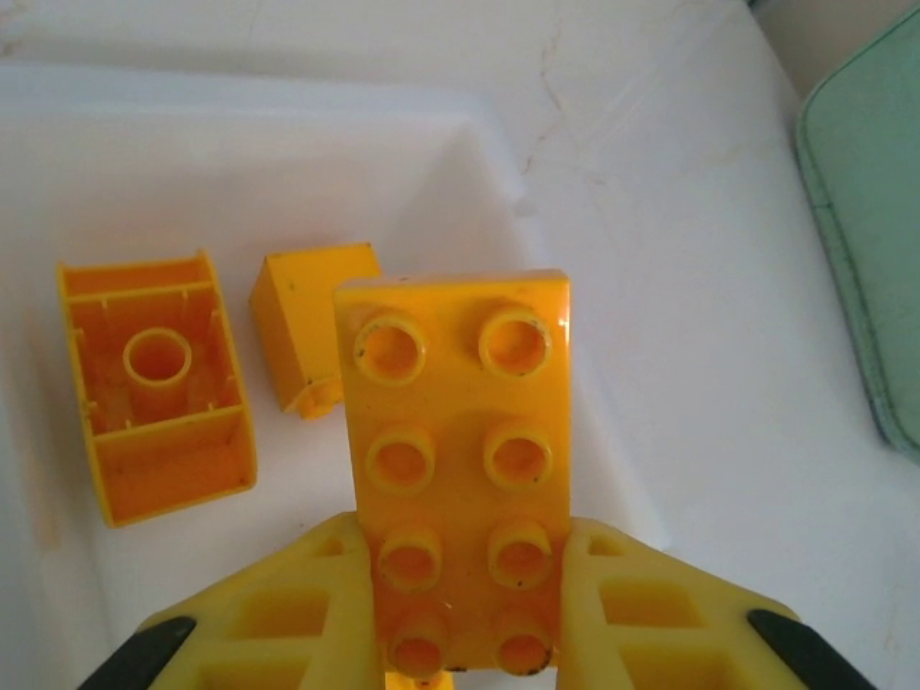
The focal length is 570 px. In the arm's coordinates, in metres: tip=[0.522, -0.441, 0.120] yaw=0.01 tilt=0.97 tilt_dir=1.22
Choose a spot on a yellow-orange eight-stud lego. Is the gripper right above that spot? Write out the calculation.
Yellow-orange eight-stud lego: at (457, 433)
Spot straight below the gripper: (470, 554)
Error right in the image ~ -0.013 m
Error up in the image ~ 0.013 m
Image right, in the arm's axes = (cos(yaw), sin(yaw)) = (cos(0.01), sin(0.01)) = (1.000, 0.010)
Image up, in the arm's axes = (-sin(yaw), cos(yaw)) = (-0.010, 1.000)
Move = error right * image right + error up * image up = -0.013 * (1.000, 0.010) + 0.013 * (-0.010, 1.000) = (-0.013, 0.013) m
Goal = tip + move = (0.522, -0.441) + (-0.013, 0.013) = (0.509, -0.428) m
Length of the move = sqrt((-0.013)**2 + 0.013**2) = 0.018 m
Lined up (within 0.02 m)? 0.018 < 0.02, so yes
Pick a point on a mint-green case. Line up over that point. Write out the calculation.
Mint-green case: at (870, 216)
Spot straight below the gripper: (470, 554)
Error right in the image ~ 0.286 m
Error up in the image ~ 0.195 m
Image right, in the arm's axes = (cos(yaw), sin(yaw)) = (cos(0.01), sin(0.01)) = (1.000, 0.010)
Image up, in the arm's axes = (-sin(yaw), cos(yaw)) = (-0.010, 1.000)
Move = error right * image right + error up * image up = 0.286 * (1.000, 0.010) + 0.195 * (-0.010, 1.000) = (0.284, 0.198) m
Goal = tip + move = (0.522, -0.441) + (0.284, 0.198) = (0.806, -0.243) m
Length of the move = sqrt(0.284**2 + 0.198**2) = 0.346 m
Lined up before moving (within 0.02 m)? 0.346 >= 0.02, so no
